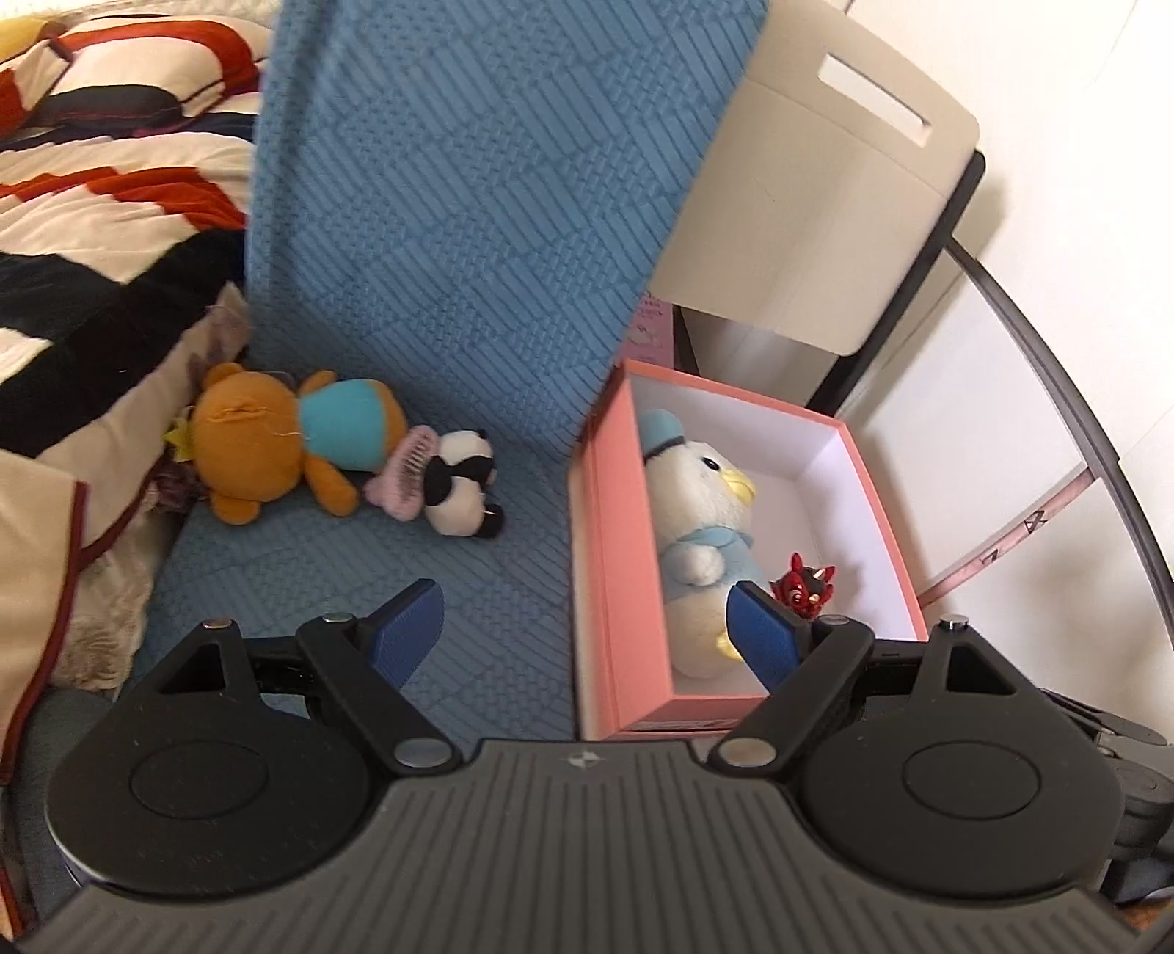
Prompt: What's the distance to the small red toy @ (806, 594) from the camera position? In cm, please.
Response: 50.7 cm

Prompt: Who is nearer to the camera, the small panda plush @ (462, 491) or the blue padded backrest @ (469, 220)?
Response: The blue padded backrest

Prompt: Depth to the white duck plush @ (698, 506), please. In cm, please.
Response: 49.1 cm

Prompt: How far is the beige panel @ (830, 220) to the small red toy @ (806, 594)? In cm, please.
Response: 38.8 cm

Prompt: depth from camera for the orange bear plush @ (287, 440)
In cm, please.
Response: 43.3 cm

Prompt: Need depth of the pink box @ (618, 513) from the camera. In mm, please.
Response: 498 mm

